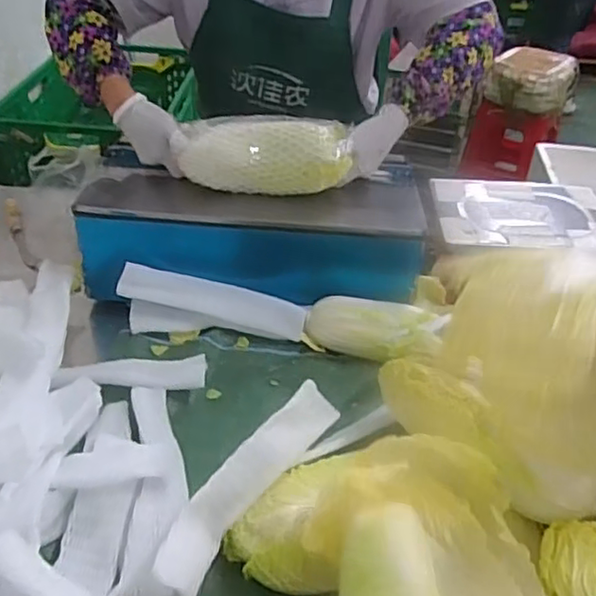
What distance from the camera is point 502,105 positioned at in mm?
2690

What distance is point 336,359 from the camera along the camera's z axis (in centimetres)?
86.2

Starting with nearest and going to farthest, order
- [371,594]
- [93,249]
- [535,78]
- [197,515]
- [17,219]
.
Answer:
[371,594] → [197,515] → [93,249] → [17,219] → [535,78]

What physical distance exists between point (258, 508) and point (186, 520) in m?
0.074

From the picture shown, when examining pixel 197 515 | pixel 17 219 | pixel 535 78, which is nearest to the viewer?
pixel 197 515

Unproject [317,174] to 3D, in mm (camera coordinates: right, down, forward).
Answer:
(27, -169, 865)

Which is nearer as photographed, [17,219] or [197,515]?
[197,515]

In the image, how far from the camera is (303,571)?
0.585 m

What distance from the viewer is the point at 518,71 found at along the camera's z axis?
258.0 cm

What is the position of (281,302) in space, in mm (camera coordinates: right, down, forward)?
(-23, 6, 883)

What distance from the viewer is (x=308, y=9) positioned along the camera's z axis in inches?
40.31

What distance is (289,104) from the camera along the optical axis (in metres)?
1.115

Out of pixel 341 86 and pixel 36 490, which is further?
pixel 341 86

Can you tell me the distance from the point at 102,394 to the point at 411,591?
1.462 ft

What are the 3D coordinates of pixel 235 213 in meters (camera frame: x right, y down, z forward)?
(-0.092, -0.124, 0.924)

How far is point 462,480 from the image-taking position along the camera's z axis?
0.613 meters

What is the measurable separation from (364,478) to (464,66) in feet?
2.121

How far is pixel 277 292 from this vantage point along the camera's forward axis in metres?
0.900

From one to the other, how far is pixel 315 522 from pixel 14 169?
3.534ft

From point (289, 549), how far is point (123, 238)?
0.471 m

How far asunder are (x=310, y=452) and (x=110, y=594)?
23.5 cm

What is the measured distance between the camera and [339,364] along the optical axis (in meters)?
0.856

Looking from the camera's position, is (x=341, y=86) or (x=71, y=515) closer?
(x=71, y=515)
